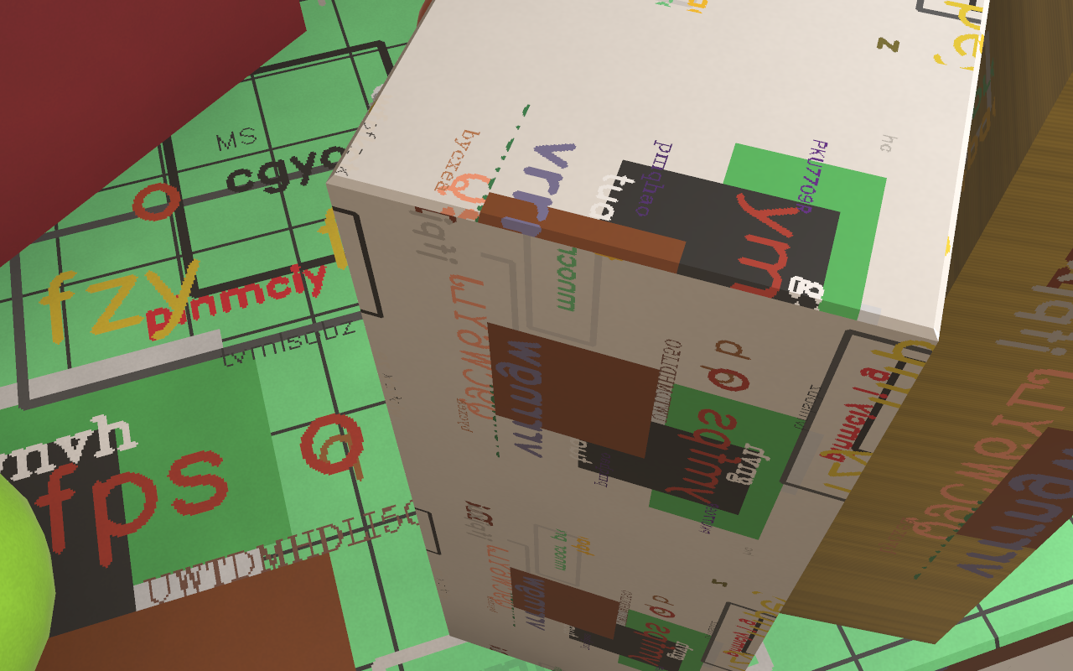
The point at (154, 132) sits 34.1 cm from the camera.
The point at (777, 427) sits 12.5 cm from the camera.
The point at (658, 278) sits 10.9 cm from the camera.
The point at (543, 512) sits 17.1 cm from the camera.
The point at (272, 39) sits 36.3 cm from the camera.
The point at (61, 581) sits 26.4 cm from the camera.
